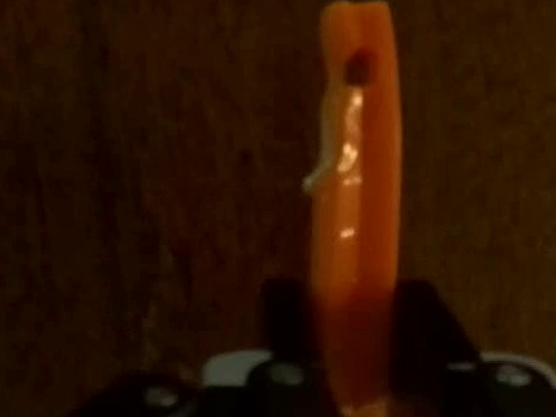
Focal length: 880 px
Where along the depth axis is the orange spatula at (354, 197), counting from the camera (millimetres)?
158 millimetres
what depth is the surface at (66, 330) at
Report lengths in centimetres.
17.9 centimetres
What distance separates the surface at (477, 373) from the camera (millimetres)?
133 millimetres
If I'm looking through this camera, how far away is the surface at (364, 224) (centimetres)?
15.9 centimetres
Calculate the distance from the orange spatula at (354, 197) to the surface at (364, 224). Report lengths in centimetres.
0.5 centimetres
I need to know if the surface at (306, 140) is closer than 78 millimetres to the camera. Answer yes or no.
no
